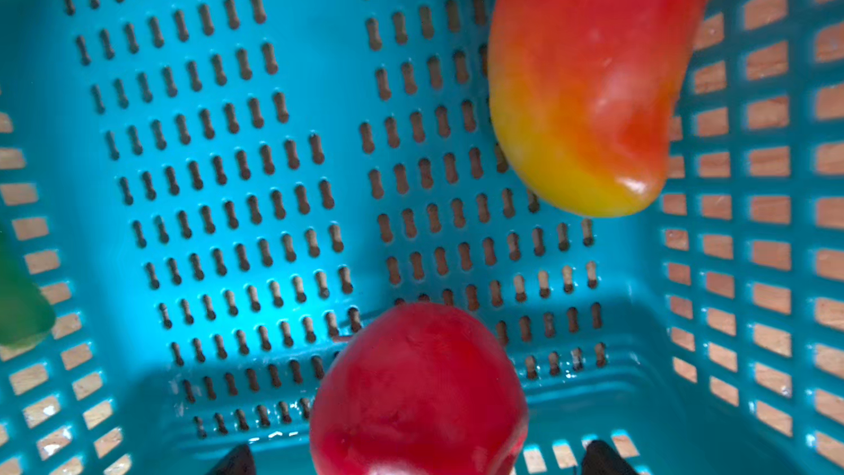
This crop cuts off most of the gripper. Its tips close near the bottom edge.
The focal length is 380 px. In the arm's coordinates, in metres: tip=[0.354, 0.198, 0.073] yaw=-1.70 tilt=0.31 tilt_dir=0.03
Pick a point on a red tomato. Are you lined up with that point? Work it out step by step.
Red tomato: at (416, 421)
Where the gripper would land: (416, 460)
Error right in the image ≈ 0.001 m
Error up in the image ≈ 0.011 m
Image right, in the arm's axes = (cos(yaw), sin(yaw)) = (cos(-1.70), sin(-1.70)) = (-0.129, -0.992)
Image up, in the arm's axes = (-sin(yaw), cos(yaw)) = (0.992, -0.129)
Move = error right × image right + error up × image up = 0.001 × (-0.129, -0.992) + 0.011 × (0.992, -0.129) = (0.011, -0.002) m
New position = tip + move = (0.354, 0.198) + (0.011, -0.002) = (0.365, 0.196) m
Length of the move = √(0.011² + (-0.002)²) = 0.011 m
Lined up (within 0.02 m)? 0.011 < 0.02, so yes
